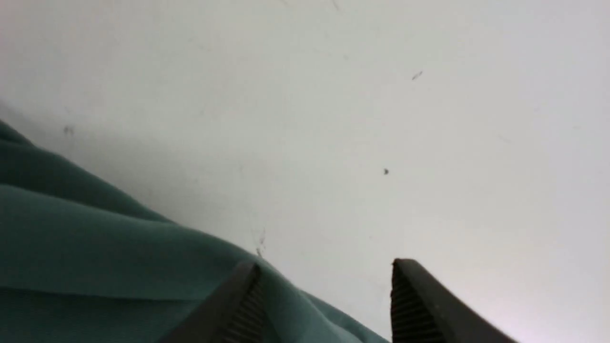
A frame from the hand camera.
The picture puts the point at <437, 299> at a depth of 0.091m.
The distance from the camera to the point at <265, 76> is 0.196m.
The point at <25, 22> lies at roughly 0.177m from the camera.
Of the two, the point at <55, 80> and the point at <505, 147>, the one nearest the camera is the point at <55, 80>.
